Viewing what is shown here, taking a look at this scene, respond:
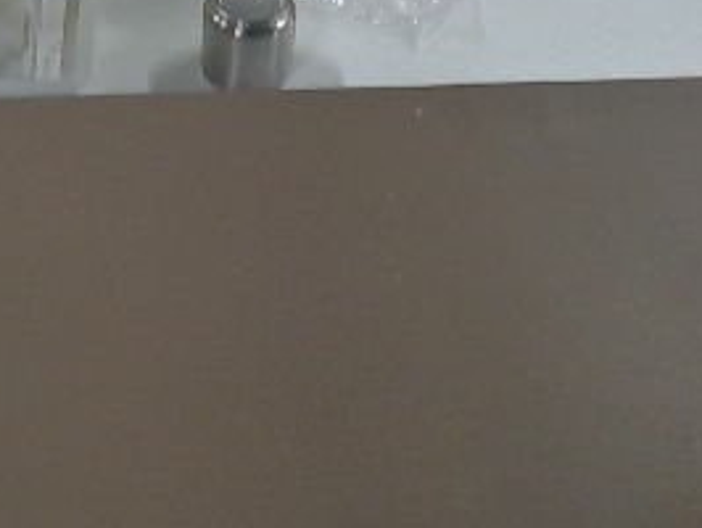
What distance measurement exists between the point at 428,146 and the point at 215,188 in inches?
3.87

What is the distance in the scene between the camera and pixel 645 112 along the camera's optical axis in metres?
0.575

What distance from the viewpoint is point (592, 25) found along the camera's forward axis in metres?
0.740

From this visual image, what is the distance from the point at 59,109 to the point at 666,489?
289mm

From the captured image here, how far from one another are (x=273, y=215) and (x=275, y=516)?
0.431 feet

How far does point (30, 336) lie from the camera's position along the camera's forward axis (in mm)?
455

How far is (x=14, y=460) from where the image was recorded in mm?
427

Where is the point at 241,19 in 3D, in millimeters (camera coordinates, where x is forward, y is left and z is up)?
(603, 54, 120)

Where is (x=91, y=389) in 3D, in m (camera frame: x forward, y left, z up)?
(0.448, 0.096, -0.046)

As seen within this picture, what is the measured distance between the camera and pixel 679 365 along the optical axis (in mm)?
501

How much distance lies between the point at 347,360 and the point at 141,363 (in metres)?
0.079

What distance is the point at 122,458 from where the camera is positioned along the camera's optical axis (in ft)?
1.428

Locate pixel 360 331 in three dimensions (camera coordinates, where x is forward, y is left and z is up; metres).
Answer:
(0.483, -0.003, -0.026)

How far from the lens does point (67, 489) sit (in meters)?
0.425

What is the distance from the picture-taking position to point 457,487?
454 millimetres

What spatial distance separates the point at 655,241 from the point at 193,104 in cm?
20.7

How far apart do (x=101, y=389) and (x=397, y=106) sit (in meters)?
0.192

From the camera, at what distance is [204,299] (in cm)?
47.9
